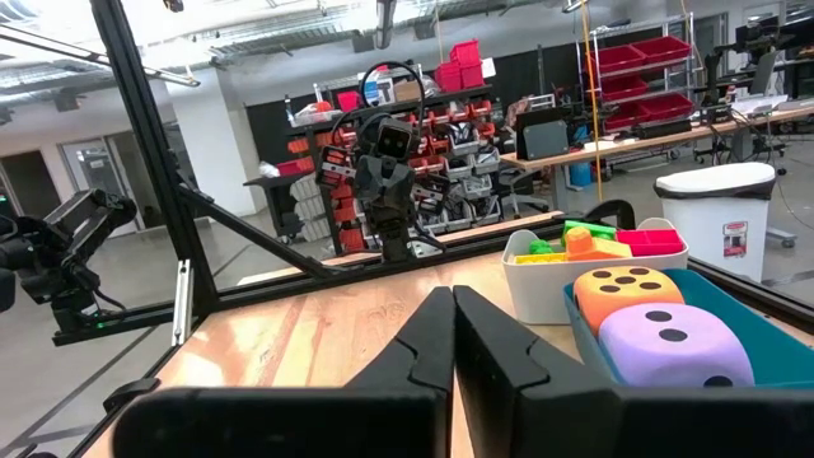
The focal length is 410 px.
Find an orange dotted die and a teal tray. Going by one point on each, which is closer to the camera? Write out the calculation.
Orange dotted die: at (612, 288), depth ≈ 36.8 cm
Teal tray: at (781, 358), depth ≈ 27.9 cm
Comparison: 27.9 < 36.8
Closer to the camera: teal tray
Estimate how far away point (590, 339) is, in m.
0.34
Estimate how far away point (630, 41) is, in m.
4.89
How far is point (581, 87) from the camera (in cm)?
475.2
